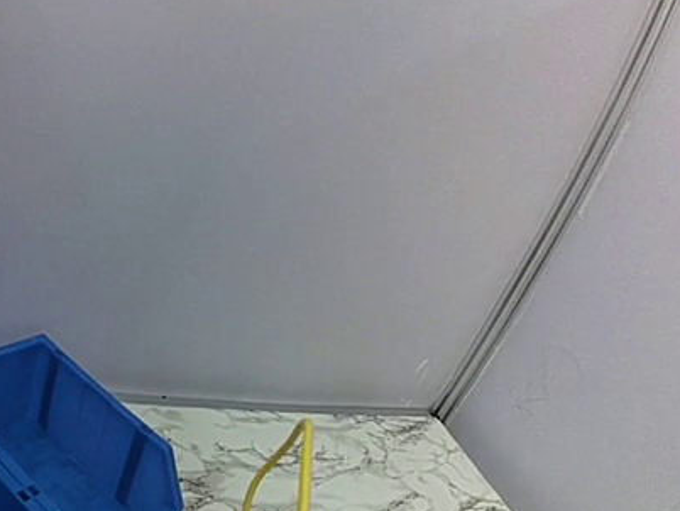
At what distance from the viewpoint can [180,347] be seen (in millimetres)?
728

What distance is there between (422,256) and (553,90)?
12.88 inches

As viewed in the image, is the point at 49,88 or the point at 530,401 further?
the point at 530,401

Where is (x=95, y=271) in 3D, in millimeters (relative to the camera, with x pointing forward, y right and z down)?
(621, -282, 14)

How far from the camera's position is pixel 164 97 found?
0.567m

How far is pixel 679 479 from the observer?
2.236 ft

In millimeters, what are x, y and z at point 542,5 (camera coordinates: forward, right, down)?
(723, 285, -353)

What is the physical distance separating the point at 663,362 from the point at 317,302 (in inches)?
20.70

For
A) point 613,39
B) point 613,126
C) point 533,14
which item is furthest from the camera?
point 613,126

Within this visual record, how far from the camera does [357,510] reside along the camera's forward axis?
2.276ft

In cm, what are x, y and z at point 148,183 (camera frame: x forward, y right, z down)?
(60.4, -21.0, -8.2)

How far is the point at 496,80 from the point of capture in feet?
2.470

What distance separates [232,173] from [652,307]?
0.637 meters

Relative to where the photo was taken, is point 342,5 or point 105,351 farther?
point 105,351

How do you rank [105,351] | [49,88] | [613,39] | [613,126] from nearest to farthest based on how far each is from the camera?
[49,88] < [105,351] < [613,39] < [613,126]

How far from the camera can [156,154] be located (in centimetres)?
59.4

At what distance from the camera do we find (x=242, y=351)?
2.554 ft

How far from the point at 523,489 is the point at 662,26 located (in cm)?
82.4

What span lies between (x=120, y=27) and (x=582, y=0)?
63.9cm

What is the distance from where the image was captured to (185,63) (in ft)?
1.841

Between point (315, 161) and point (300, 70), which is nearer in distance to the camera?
point (300, 70)

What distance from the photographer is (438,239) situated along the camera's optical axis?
84.6 centimetres

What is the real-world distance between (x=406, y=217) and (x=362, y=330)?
19.0cm
